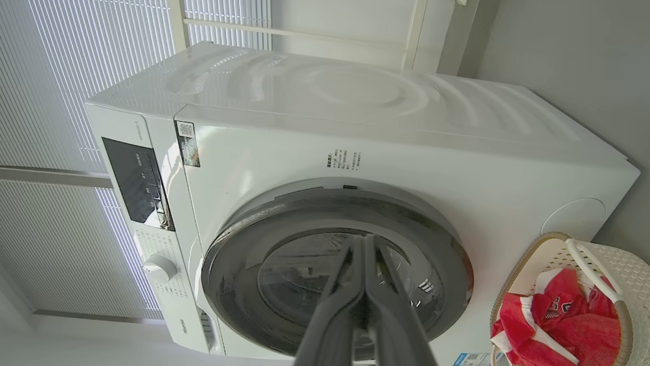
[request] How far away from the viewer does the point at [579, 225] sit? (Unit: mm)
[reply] 490
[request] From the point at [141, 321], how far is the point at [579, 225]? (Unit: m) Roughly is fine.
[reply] 2.59
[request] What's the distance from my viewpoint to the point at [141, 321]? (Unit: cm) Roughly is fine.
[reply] 225
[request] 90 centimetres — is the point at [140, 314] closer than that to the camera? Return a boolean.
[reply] false
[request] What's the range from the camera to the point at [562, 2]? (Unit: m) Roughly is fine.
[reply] 0.68
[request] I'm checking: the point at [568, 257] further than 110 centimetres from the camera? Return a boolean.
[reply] false
